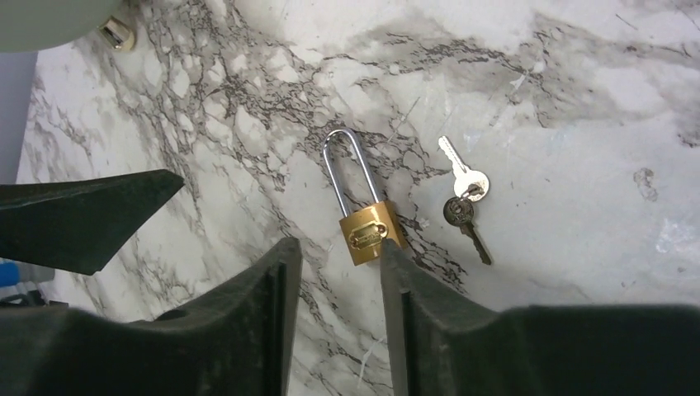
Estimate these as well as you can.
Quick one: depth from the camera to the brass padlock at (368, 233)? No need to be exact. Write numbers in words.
eighteen centimetres
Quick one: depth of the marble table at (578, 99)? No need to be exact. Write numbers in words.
fourteen centimetres
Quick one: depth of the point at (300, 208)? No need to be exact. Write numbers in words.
twenty-two centimetres
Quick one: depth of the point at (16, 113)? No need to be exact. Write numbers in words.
fifty-one centimetres
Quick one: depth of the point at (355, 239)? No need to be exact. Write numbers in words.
nineteen centimetres
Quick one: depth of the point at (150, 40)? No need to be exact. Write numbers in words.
thirty centimetres
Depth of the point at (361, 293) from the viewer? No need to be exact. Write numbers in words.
twenty centimetres
